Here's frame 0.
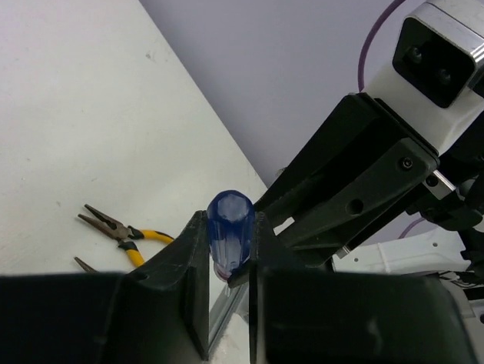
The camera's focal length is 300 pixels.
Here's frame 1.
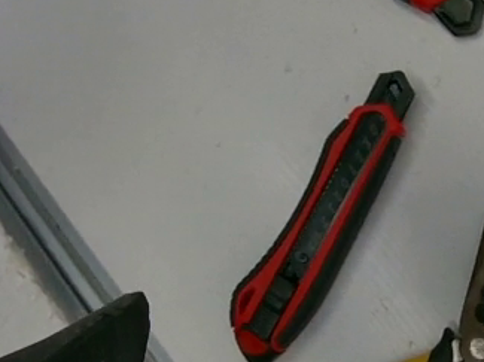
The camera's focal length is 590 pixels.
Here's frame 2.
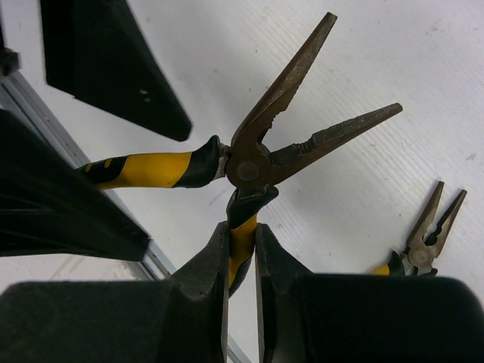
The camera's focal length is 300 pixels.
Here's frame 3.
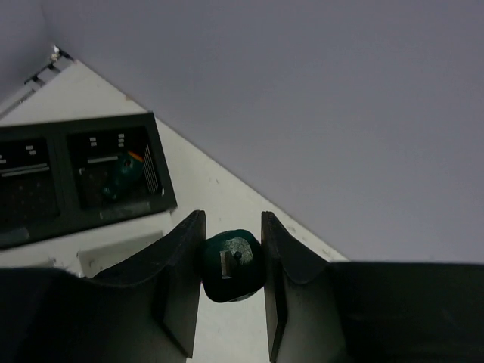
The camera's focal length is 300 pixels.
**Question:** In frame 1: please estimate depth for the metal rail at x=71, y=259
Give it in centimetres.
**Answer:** 37.6cm

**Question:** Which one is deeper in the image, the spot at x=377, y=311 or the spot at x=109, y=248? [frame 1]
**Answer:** the spot at x=109, y=248

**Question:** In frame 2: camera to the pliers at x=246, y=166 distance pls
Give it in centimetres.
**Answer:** 11.4cm

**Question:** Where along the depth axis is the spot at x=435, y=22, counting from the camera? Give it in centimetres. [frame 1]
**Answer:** 26.9cm

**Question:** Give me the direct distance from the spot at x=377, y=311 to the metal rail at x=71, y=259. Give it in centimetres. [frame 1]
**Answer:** 19.8cm

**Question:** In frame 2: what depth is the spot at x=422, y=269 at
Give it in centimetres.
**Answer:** 23.2cm

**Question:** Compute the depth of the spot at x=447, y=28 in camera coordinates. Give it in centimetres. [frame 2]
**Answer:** 22.0cm

